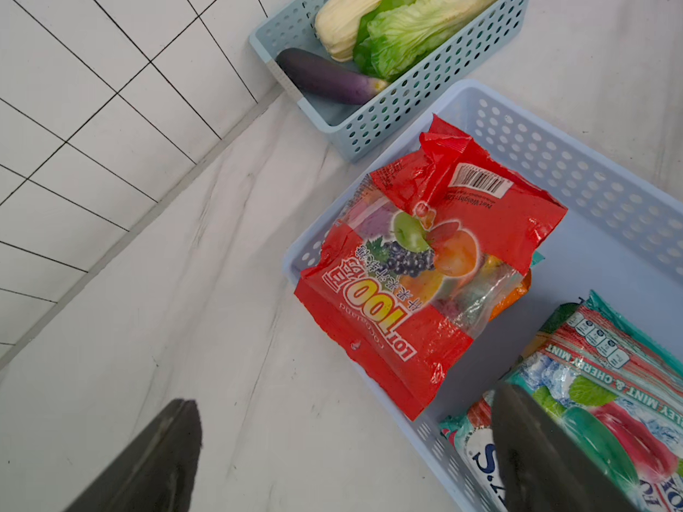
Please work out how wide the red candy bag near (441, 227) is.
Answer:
approximately 12.3 cm
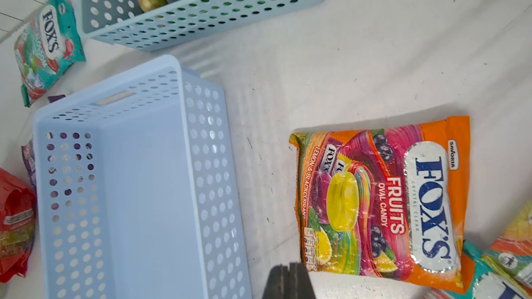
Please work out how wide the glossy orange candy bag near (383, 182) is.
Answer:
approximately 15.2 cm
